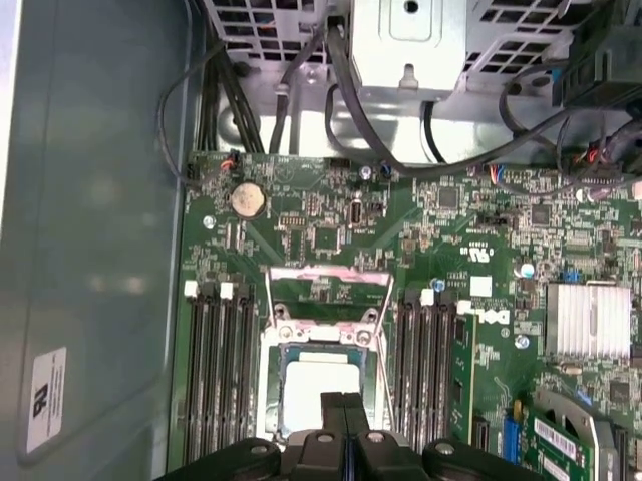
From the look of it, the spot at pixel column 339, row 172 is 0.246 m from the camera.
Comparing the spot at pixel column 30, row 131 with the spot at pixel column 240, row 381, the object at greater depth is the spot at pixel column 240, row 381.
Of the two, the spot at pixel column 356, row 155 and the spot at pixel column 428, row 39, the one nearest the camera is the spot at pixel column 428, row 39.
The distance from the camera to the spot at pixel column 582, row 27 is 0.198 m.
The range from the camera to the spot at pixel column 331, row 414 is 0.131 m.
The 3D distance between the spot at pixel column 331, row 414 and the spot at pixel column 428, row 39 comes to 0.153 m.
